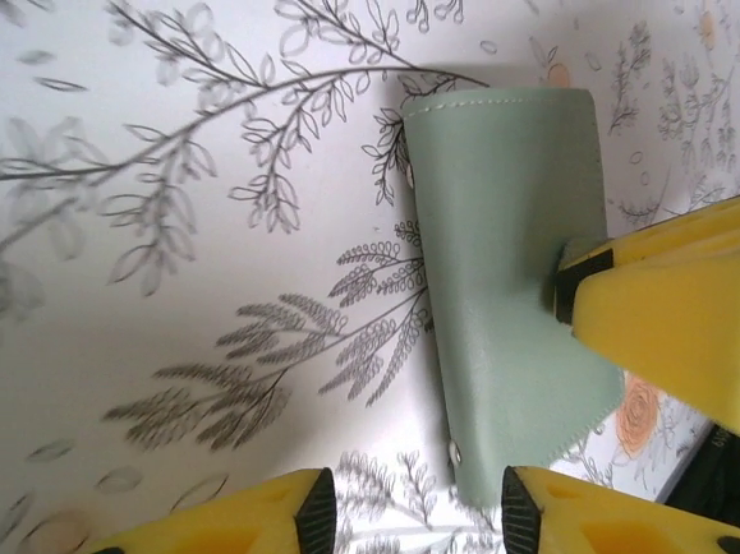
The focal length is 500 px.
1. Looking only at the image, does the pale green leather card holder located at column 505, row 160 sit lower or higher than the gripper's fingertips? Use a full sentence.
In the image, the pale green leather card holder located at column 505, row 160 appears higher than the gripper's fingertips.
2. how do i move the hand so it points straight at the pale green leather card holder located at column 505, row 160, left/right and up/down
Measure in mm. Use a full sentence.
The planar move that aligns the end effector with the pale green leather card holder located at column 505, row 160 is 22 mm right and 50 mm up.
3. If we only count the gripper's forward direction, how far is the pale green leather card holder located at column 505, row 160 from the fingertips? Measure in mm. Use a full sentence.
Projected onto the approach axis, the distance from the fingertips to the pale green leather card holder located at column 505, row 160 comes to 61 mm.
